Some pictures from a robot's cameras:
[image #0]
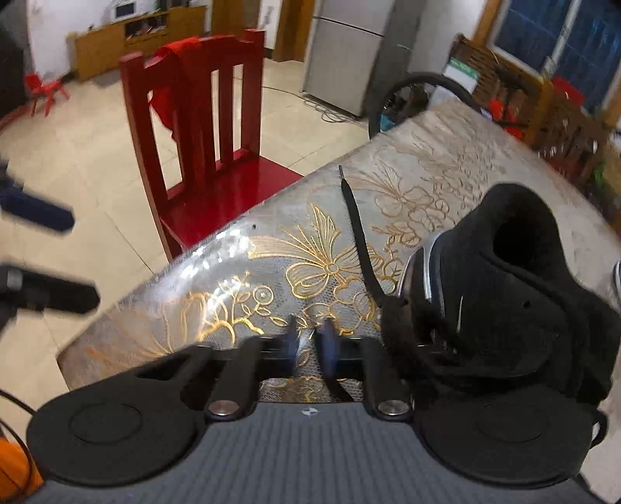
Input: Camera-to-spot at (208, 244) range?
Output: 18.0 centimetres
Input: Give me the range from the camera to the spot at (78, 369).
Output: 11.2 centimetres
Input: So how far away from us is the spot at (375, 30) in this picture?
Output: 138.1 centimetres
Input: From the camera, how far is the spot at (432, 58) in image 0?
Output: 171.3 centimetres
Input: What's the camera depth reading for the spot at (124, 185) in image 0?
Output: 117.8 centimetres
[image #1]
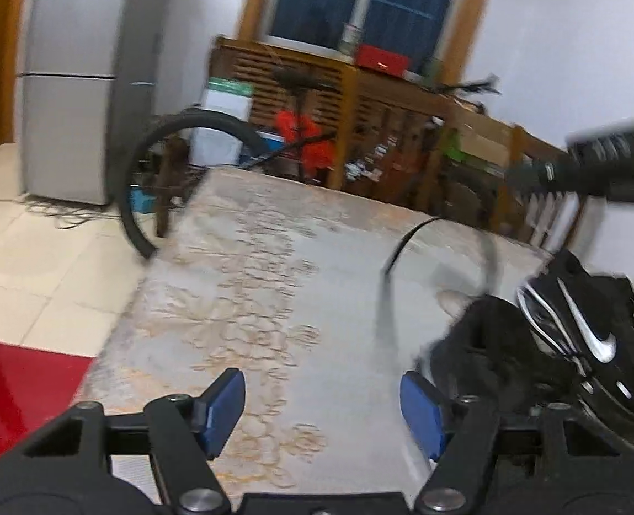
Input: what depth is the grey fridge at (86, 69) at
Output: 150.1 centimetres
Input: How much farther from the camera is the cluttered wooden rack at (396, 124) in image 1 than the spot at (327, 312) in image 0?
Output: 110.6 centimetres
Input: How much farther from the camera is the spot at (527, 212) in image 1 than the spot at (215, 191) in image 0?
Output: 64.4 centimetres
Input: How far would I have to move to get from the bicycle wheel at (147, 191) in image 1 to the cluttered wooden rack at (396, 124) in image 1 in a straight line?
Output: 114.8 centimetres
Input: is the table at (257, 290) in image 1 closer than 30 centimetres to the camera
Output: No
